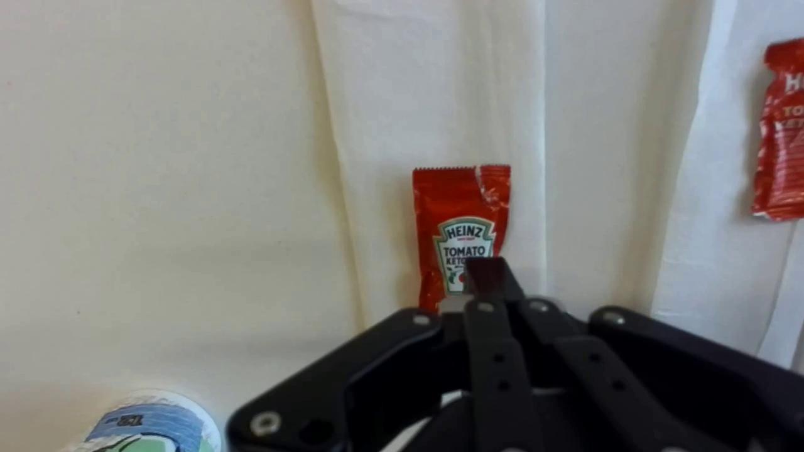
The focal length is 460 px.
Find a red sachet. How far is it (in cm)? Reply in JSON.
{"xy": [456, 209], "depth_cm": 18.7}
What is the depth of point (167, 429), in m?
0.203
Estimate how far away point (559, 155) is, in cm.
18.3
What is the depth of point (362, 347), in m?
0.108
